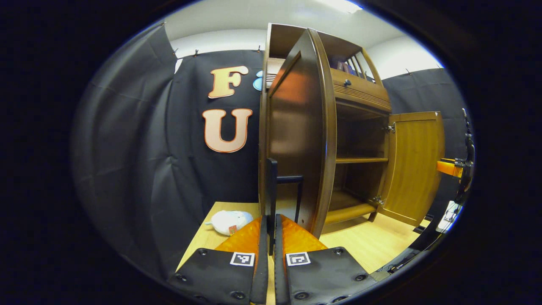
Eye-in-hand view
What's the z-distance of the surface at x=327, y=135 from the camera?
around 11.9 cm
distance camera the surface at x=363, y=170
around 61.1 cm
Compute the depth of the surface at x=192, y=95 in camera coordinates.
around 76.4 cm
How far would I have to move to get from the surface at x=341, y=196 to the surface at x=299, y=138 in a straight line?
around 70.7 cm
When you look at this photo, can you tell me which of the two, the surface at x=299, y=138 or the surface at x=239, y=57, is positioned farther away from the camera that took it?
the surface at x=239, y=57
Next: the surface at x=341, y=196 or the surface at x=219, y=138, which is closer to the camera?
the surface at x=341, y=196
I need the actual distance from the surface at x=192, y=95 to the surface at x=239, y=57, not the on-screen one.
around 49.1 cm
